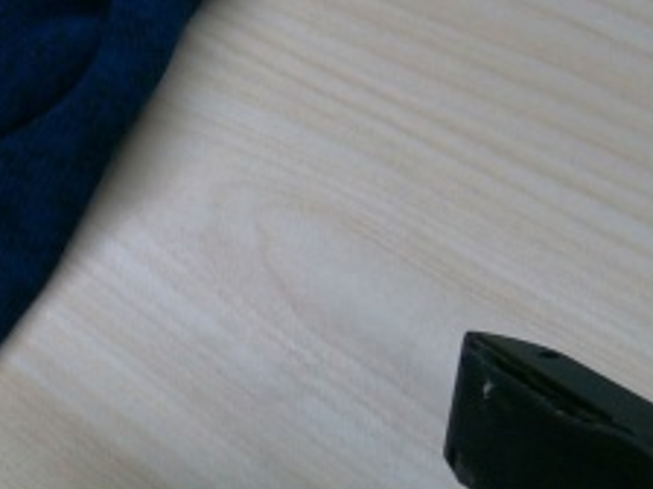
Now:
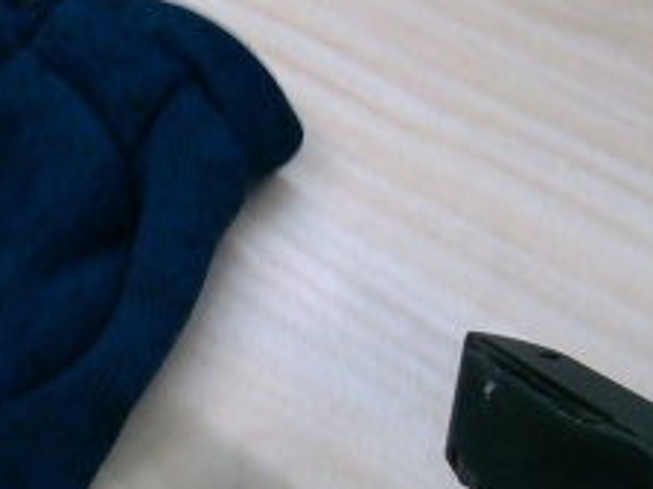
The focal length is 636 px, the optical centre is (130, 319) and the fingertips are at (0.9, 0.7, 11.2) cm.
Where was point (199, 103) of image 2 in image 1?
out of view
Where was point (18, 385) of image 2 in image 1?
[7, 120]
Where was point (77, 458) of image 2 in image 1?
[65, 185]
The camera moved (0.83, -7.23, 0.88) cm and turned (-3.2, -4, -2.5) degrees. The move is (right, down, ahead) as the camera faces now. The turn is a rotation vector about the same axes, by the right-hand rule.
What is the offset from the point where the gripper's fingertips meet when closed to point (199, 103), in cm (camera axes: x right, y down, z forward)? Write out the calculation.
Match in image 1: out of view, so can't triangulate
Depth by eye ≈ 15.9 cm
Right of the camera = (x - centre x) × depth / focal length = (199 - 130) × 15.9 / 636 = 1.7 cm
Down from the camera = (y - centre y) × depth / focal length = (103 - 319) × 15.9 / 636 = -5.4 cm
Offset = (right, down, depth) - fingertips = (1.7, -5.4, 15.9) - (0.9, 0.7, 11.2) = (0.8, -6.1, 4.7) cm
Would closing now pinch that exact spot? no
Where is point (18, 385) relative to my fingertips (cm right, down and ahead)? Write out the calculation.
Match in image 1: (7, 120)
Lens distortion: small
Corrected for the turn = (7, 120) rotated by (3.2, 4, 2.5) degrees = (60, 78)
Disparity in y = 78 - 385 = -307 px
Pixels from centre = 78 - 319 = -241 px
Depth = (focal length × move down - pixels from centre × move ahead) / disparity = (636 × (-7.23) - (-241) × 0.88) / (-307) = (-4598.28 - (-212.08)) / (-307) = -4386.2 / (-307) = 14.3 cm
Right of the camera = (x - centre x) × depth / focal length = (18 - 130) × 14.3 / 636 = -2.5 cm
Down from the camera = (y - centre y) × depth / focal length = (385 - 319) × 14.3 / 636 = 1.5 cm
Offset = (right, down, depth) - fingertips = (-2.5, 1.5, 14.3) - (0.9, 0.7, 11.2) = (-3.4, 0.8, 3.1) cm
Would closing now pinch that exact spot? no
